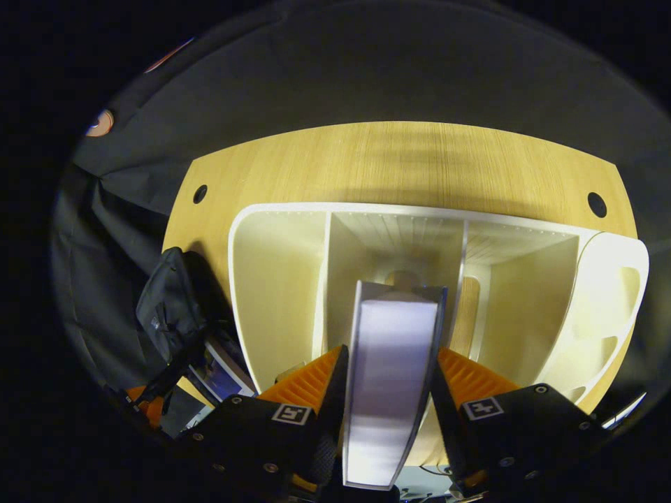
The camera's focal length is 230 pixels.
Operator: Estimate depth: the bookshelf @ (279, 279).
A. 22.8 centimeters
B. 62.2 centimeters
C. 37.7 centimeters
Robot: A.
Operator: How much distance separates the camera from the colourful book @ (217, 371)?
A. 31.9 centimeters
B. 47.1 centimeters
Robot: A.
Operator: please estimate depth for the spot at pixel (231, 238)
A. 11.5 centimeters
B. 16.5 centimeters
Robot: B.
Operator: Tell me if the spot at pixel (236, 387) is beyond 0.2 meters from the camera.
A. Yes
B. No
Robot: A.
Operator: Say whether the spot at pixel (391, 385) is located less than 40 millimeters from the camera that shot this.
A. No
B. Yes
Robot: A.
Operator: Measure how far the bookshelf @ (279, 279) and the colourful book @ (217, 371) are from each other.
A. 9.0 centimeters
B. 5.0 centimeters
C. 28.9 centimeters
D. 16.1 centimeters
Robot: C.
